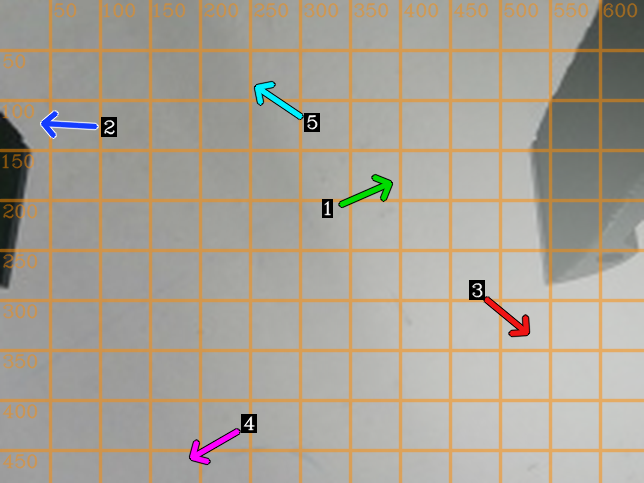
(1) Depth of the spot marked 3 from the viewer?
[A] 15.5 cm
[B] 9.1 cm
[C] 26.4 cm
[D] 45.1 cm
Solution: [C] 26.4 cm
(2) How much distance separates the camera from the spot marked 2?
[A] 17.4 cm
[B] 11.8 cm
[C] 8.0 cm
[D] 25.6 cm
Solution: [D] 25.6 cm
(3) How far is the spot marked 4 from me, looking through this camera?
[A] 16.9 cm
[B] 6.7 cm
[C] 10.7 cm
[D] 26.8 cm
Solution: [D] 26.8 cm
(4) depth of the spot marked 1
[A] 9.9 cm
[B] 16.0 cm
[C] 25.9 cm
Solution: [C] 25.9 cm
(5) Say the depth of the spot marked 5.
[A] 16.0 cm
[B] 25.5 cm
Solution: [B] 25.5 cm
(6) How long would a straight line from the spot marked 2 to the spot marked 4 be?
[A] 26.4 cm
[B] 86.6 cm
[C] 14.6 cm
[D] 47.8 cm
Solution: [C] 14.6 cm
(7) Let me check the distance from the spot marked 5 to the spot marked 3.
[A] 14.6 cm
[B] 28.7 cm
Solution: [A] 14.6 cm
